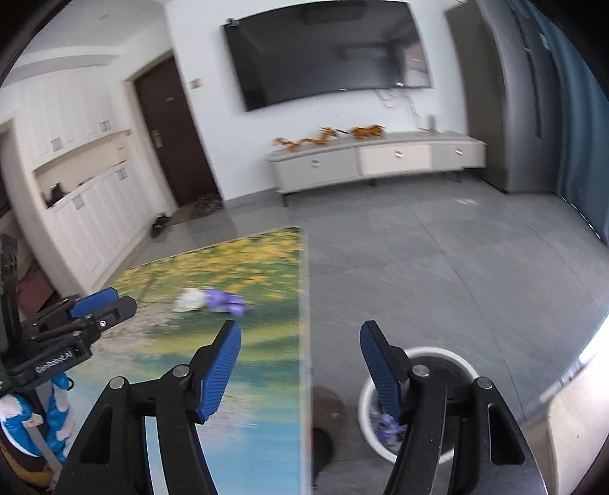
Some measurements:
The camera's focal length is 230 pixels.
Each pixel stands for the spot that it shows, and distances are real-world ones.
From point (168, 223), how far is point (246, 107)? approx. 5.2 feet
Quick one: depth of point (204, 174)? approx. 8.1 feet
What depth does the camera see the white-rimmed trash bin at? approx. 1.3 feet
Give a pixel on the grey tiled floor, and its distance along the optical axis in feet. (438, 267), 3.1 feet
Can you see the dark door? Answer yes or no. yes
